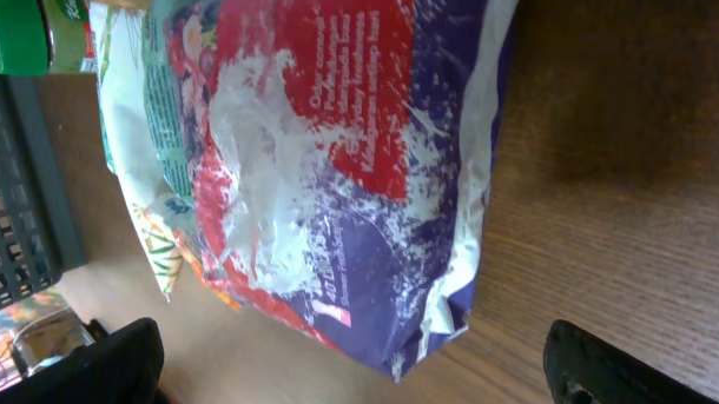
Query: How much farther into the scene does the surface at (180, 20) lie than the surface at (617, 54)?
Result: 1.2 in.
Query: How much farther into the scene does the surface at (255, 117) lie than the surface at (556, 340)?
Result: 1.0 in.
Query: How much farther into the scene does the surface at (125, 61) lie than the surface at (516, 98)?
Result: 3.0 in.
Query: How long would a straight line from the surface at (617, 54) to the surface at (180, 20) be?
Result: 5.7 in.
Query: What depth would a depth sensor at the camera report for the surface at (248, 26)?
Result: 4.5 in.
